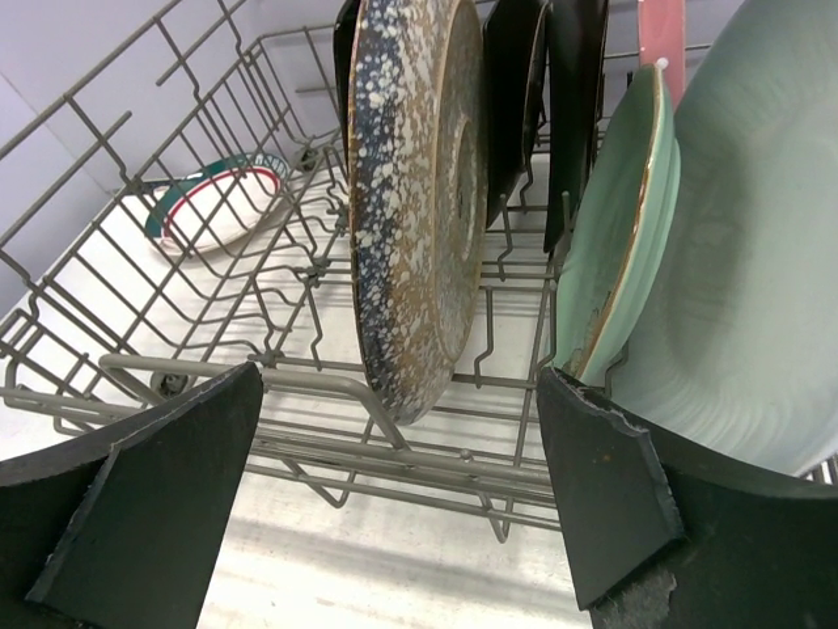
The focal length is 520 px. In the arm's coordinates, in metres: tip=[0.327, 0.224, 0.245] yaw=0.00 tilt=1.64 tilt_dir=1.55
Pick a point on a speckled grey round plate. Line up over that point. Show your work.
Speckled grey round plate: pixel (417, 98)
Going straight down, the gripper lands at: (509, 596)
Gap right in the image ≈ 0.015 m (measured parallel to the ground, though from here the point appears left of the landing spot)
Gap up in the image ≈ 0.102 m
Image right, in the arm's axes = (cos(yaw), sin(yaw)) = (cos(0.00), sin(0.00)) = (1.000, 0.000)
Image up, in the arm's axes = (-sin(yaw), cos(yaw)) = (0.000, 1.000)
Move = gap right · image right + gap up · image up = 0.015 · (1.000, 0.000) + 0.102 · (0.000, 1.000) = (0.015, 0.102) m
Target = tip + move = (0.327, 0.224) + (0.015, 0.102) = (0.342, 0.326) m
Length of the move = √(0.015² + 0.102²) = 0.103 m
Lined up before moving (within 0.02 m)? 0.103 ≥ 0.02, so no
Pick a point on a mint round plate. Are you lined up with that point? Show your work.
Mint round plate: pixel (585, 302)
Going straight down, the gripper lands at: (509, 596)
Gap right in the image ≈ 0.080 m
Gap up in the image ≈ 0.153 m
Image right, in the arm's axes = (cos(yaw), sin(yaw)) = (cos(0.00), sin(0.00)) = (1.000, 0.000)
Image up, in the arm's axes = (-sin(yaw), cos(yaw)) = (0.000, 1.000)
Move = gap right · image right + gap up · image up = 0.080 · (1.000, 0.000) + 0.153 · (0.000, 1.000) = (0.080, 0.153) m
Target = tip + move = (0.327, 0.224) + (0.080, 0.153) = (0.407, 0.377) m
Length of the move = √(0.080² + 0.153²) = 0.173 m
Lined up (within 0.02 m)? 0.173 ≥ 0.02, so no
